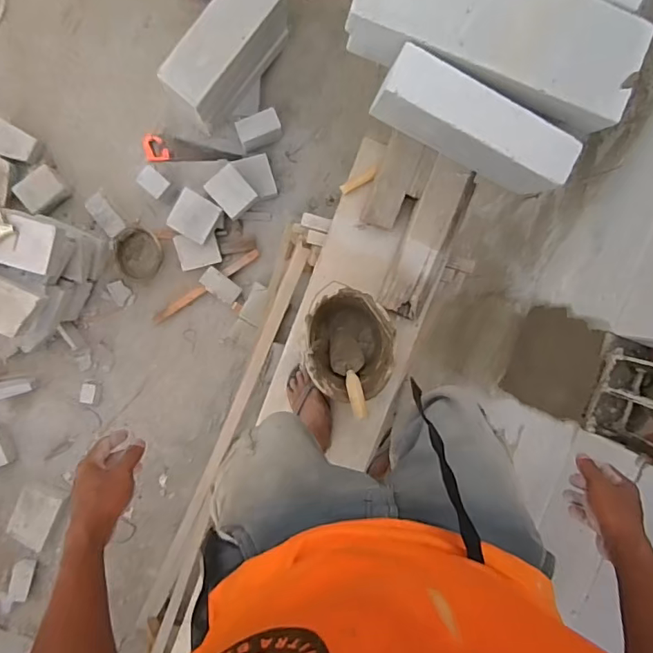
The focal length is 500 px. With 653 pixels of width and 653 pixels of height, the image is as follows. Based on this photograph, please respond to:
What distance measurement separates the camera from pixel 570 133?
1063mm

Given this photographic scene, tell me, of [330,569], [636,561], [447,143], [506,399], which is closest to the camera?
[330,569]

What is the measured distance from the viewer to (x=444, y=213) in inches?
50.16

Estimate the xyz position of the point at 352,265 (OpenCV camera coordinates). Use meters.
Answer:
(0.070, -0.160, 1.329)

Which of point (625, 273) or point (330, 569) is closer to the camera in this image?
point (330, 569)

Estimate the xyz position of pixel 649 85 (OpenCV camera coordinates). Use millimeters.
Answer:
(803, -597, 1253)

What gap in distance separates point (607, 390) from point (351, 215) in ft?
2.404

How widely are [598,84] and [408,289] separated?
1.937ft

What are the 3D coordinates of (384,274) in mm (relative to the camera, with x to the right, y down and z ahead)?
(150, -132, 1300)

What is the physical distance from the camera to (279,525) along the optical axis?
0.556 meters

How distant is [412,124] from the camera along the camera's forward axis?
48.39 inches

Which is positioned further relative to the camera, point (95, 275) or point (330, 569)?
point (95, 275)

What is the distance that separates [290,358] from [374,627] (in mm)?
1111

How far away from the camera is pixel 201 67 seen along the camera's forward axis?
223.5 cm

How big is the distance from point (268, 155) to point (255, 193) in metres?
0.214

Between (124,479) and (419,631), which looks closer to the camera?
(419,631)

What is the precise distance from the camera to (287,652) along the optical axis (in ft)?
0.816

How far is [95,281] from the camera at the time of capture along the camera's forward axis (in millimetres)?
2667

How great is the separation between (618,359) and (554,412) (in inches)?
8.79

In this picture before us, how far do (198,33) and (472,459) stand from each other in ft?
7.335

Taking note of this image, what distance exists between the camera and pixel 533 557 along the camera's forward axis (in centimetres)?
53.2

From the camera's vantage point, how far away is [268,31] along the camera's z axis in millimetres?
2366

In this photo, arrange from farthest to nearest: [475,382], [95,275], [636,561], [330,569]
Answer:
[95,275] → [475,382] → [636,561] → [330,569]
